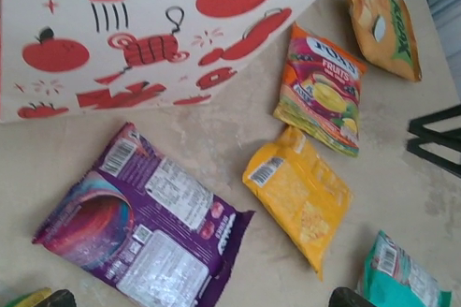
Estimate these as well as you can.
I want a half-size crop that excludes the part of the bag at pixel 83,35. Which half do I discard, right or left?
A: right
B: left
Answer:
B
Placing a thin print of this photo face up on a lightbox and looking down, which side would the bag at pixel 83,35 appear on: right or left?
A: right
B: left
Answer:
B
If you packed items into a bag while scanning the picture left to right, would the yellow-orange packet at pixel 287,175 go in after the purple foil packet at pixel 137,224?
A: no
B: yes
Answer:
B
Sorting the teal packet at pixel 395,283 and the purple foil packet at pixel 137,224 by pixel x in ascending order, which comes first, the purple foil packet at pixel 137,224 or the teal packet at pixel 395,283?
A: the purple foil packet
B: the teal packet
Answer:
A
